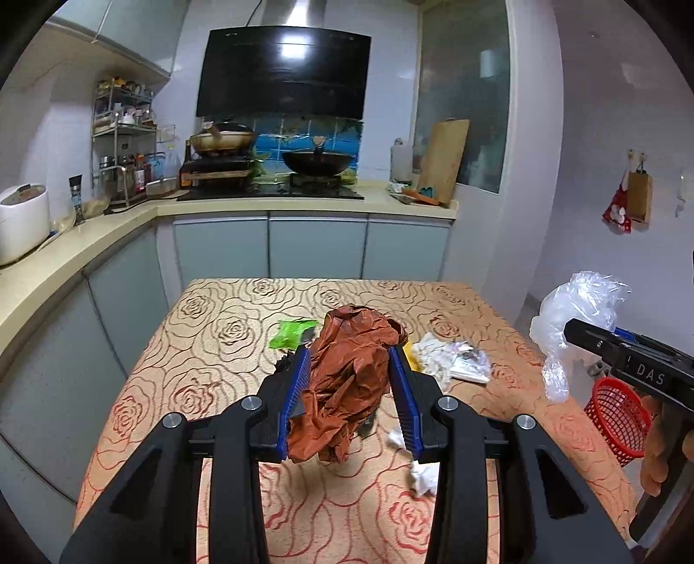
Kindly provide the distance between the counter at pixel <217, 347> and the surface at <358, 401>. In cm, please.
30.5
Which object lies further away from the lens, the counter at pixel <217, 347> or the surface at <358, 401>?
counter at pixel <217, 347>
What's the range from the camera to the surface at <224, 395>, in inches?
10.9
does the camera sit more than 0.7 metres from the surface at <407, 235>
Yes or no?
Yes
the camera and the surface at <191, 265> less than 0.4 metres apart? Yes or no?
No
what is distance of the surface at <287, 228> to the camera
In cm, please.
91.7
